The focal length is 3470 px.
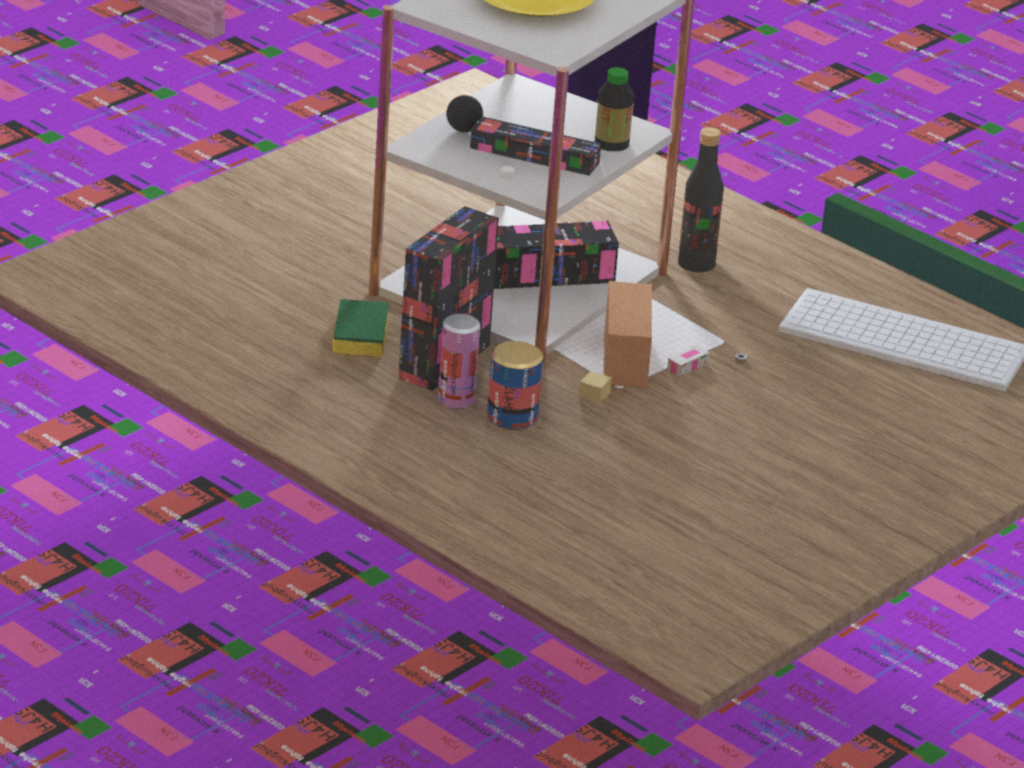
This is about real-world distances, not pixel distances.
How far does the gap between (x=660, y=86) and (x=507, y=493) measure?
3.056 m

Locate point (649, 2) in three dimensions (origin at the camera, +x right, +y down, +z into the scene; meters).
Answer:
(0.203, -0.562, 5.110)

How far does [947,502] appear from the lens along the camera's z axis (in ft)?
16.034

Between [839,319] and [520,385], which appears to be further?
[839,319]

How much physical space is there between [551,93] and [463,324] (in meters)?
0.553

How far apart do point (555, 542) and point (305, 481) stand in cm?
37.6

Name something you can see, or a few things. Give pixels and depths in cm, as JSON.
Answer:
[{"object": "sponge", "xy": [361, 328], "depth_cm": 513.5}, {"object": "can", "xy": [514, 385], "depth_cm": 493.3}]

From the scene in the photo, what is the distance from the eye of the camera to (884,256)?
682.2 centimetres

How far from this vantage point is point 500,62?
25.622 feet

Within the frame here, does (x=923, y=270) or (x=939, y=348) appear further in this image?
(x=923, y=270)

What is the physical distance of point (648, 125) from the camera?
5.282m

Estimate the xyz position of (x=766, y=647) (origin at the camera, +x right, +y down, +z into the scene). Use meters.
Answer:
(0.335, 0.346, 4.557)

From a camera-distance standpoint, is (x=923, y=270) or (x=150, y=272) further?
(x=923, y=270)

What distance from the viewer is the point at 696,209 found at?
535.3cm

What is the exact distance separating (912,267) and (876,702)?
124.1 centimetres

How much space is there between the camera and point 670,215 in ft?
17.512

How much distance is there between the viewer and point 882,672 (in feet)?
19.331

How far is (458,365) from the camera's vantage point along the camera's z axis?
497.1 cm
